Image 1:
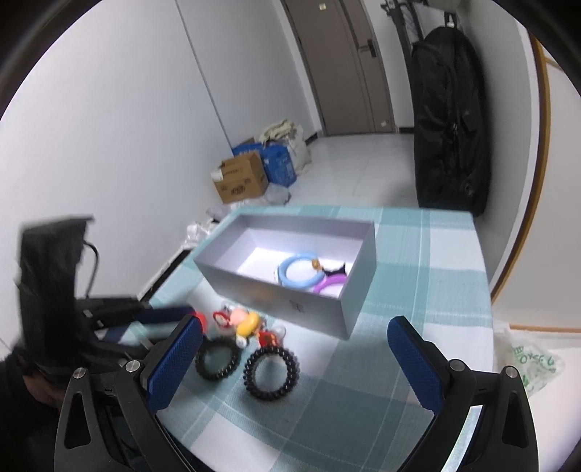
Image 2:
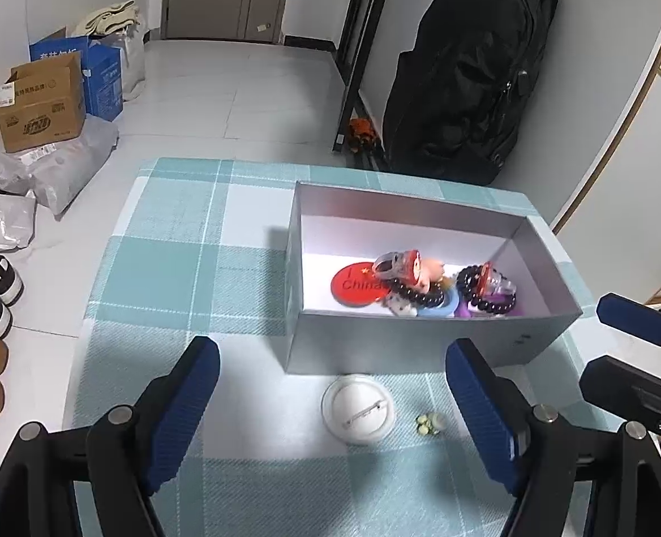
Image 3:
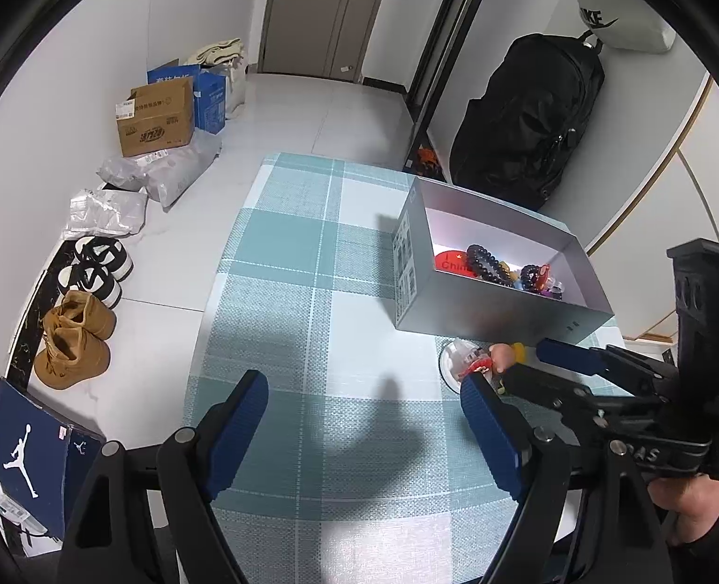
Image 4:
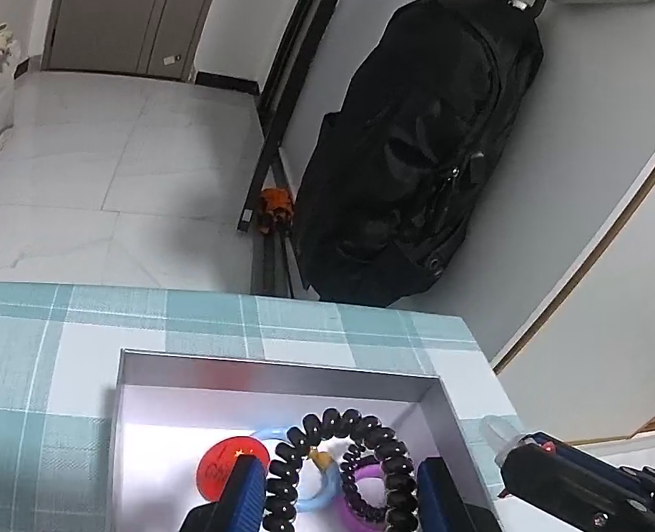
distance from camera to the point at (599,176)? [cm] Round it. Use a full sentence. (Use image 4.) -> From the lens, the point at (599,176) is about 39 cm away.
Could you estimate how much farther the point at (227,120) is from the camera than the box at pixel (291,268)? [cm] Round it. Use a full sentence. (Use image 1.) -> Relative to the camera, the point at (227,120) is deeper than the box at pixel (291,268) by 98 cm.
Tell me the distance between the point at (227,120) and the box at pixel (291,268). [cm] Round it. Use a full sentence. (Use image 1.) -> A straight line from the point at (227,120) to the box at pixel (291,268) would be 140 cm long.
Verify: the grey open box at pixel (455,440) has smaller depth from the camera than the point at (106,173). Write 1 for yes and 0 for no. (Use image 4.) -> 1
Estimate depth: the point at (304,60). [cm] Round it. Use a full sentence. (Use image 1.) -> Along the camera's viewing axis, the point at (304,60) is 177 cm out.
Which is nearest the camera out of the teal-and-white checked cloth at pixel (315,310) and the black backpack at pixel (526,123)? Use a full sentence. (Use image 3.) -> Looking at the teal-and-white checked cloth at pixel (315,310) and the black backpack at pixel (526,123), the camera sits closer to the teal-and-white checked cloth.
